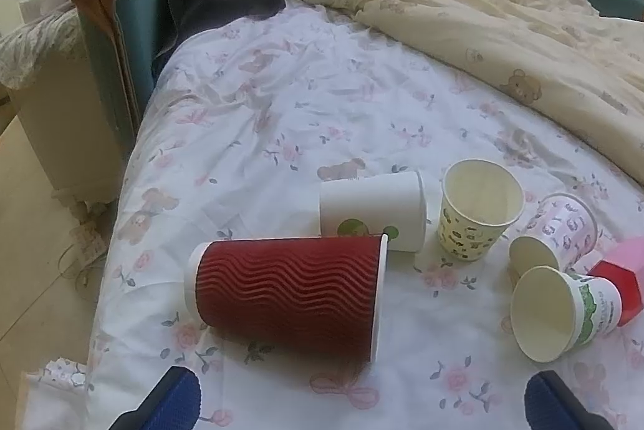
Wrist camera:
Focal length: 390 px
Operator: To stop the red ribbed paper cup at x=298, y=293 from being pushed sideways into the yellow-patterned cup at x=482, y=195, which side of the red ribbed paper cup at x=298, y=293 should a stopper go on, left or right, as the camera sees it?
Robot: Right.
Operator: If you crop this photo from the top edge downward, is the yellow-patterned cup at x=482, y=195 the last of the two to be cut away, compared with the red ribbed paper cup at x=298, y=293?
Robot: No.
Operator: If the yellow-patterned cup at x=482, y=195 were knocked straight sideways toward the farther of the photo's left and right edges, which edge would it head for, left or right?
Robot: Left.
Operator: Would the claim 'the pink-patterned cup at x=562, y=231 sits to the left of the red ribbed paper cup at x=298, y=293 from the camera's view' be accurate?
Robot: No.
Operator: If you scatter-plot the objects' pixel coordinates on matplotlib's default y-up axes without inverting them, which of the yellow-patterned cup at x=482, y=195 or the red ribbed paper cup at x=298, y=293 is plotted lower?
Robot: The yellow-patterned cup.
